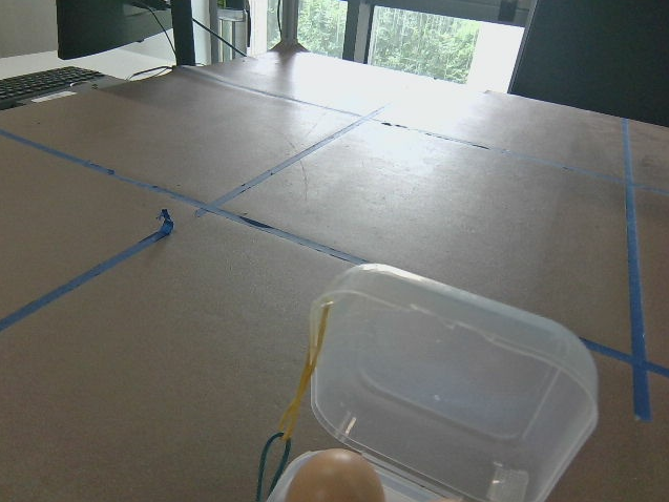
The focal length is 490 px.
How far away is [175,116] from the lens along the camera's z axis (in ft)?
2.415

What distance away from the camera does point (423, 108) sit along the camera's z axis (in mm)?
908

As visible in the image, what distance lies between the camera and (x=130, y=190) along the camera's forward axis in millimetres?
517

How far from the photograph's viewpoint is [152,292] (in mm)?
376

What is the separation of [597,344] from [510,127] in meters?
0.571

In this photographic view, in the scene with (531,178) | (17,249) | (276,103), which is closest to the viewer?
(17,249)

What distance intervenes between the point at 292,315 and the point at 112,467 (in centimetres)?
15.7

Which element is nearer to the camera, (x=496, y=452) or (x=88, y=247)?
(x=496, y=452)

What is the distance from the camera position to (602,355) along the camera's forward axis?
36.8 cm

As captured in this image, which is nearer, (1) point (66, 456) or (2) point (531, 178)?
(1) point (66, 456)

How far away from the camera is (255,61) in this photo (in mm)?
1106

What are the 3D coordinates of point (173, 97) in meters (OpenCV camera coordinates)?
(-0.269, -0.257, 0.819)

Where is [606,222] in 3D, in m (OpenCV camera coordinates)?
(0.316, -0.034, 0.567)

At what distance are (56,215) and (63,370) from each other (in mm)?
210

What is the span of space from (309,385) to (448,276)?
18.6 centimetres

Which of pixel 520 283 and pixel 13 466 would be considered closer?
pixel 13 466

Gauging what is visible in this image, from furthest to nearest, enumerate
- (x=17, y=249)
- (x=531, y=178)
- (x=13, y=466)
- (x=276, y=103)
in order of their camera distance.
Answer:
(x=276, y=103) → (x=531, y=178) → (x=17, y=249) → (x=13, y=466)

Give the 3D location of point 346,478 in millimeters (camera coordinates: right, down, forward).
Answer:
(5, 92, 197)

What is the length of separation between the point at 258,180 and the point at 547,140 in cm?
51.8

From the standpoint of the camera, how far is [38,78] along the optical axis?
42.68 inches

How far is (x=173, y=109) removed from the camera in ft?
2.491

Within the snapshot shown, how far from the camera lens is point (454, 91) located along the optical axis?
3.424 ft

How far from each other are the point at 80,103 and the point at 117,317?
535 mm
